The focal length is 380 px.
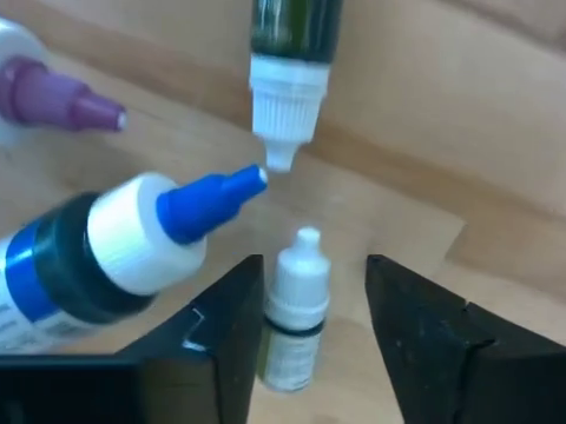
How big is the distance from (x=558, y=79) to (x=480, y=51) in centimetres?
2.0

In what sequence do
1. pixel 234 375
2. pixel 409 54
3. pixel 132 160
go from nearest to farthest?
pixel 234 375, pixel 409 54, pixel 132 160

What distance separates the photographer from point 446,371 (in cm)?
6.4

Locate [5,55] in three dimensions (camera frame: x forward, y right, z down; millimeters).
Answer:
(87, -63, -35)

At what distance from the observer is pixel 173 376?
0.144ft

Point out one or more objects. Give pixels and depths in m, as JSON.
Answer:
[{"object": "little white-capped bottle", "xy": [291, 307], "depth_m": 0.102}, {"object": "blue-tipped bottle", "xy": [65, 277], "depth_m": 0.084}]

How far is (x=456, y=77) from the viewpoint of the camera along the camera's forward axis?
0.092 metres

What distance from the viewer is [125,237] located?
0.082 m

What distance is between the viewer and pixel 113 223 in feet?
0.272

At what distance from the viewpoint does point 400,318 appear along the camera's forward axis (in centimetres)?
8.1

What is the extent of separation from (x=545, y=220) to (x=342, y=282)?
0.059m

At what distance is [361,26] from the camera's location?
0.090m

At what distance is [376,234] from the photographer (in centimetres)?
11.1

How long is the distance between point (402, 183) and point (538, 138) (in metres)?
0.035

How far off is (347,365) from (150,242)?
0.084 metres

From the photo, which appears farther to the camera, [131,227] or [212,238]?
[212,238]

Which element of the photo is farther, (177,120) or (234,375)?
(177,120)

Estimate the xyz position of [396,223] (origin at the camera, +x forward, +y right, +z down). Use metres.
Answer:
(0.108, 0.032, 0.003)
